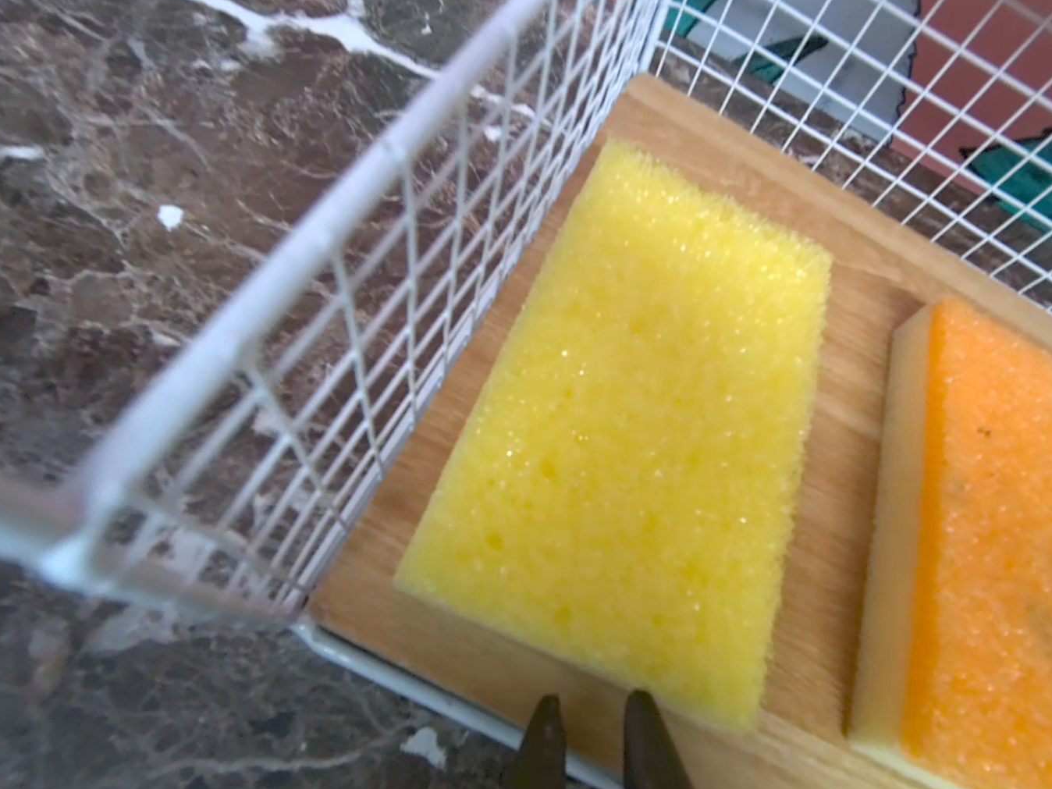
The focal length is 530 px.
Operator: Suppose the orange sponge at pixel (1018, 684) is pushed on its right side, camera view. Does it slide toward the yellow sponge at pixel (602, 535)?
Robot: yes
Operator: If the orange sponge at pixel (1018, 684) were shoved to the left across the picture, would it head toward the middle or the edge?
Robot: the middle
